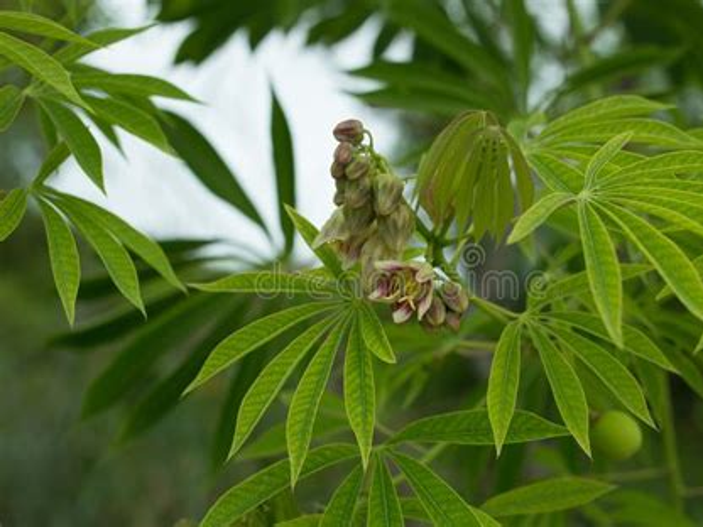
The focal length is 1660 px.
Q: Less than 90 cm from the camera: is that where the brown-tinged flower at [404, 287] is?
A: yes
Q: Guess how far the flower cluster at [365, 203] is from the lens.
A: Approximately 59 cm.
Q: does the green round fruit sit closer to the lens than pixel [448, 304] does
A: no
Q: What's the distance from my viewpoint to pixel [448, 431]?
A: It's 62 cm away.
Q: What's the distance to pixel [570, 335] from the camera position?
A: I'd say 62 cm.
